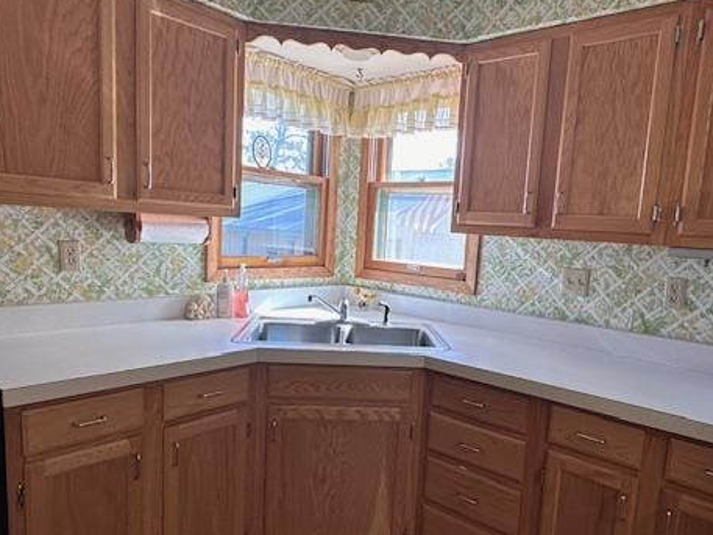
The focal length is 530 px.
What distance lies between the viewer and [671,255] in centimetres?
182

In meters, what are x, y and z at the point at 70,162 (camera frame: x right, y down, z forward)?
(-0.93, -0.34, 1.84)

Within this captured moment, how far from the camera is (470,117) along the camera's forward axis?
2.24 meters

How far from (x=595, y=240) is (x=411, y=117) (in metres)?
1.34

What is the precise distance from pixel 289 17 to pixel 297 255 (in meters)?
1.28

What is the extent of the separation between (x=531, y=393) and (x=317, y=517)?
3.33ft

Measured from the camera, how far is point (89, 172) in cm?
189

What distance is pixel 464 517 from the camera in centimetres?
196

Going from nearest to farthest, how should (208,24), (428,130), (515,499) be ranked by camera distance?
(515,499) → (208,24) → (428,130)

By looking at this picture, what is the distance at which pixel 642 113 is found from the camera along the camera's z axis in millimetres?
1771

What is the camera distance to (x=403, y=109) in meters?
2.91

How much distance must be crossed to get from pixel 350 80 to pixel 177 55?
1.22 metres

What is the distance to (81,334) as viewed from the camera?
6.82 ft

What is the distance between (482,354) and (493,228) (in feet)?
1.72

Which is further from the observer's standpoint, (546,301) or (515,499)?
(546,301)

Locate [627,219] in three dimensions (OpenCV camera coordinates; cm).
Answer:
(94, -17, 180)

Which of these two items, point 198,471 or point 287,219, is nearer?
point 198,471

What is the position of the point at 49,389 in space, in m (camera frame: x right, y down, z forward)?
(-0.83, 0.33, 1.50)

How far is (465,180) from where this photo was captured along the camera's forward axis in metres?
2.26

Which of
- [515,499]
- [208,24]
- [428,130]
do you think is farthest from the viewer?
[428,130]

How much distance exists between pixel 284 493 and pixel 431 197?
1.68m

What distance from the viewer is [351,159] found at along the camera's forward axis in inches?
125
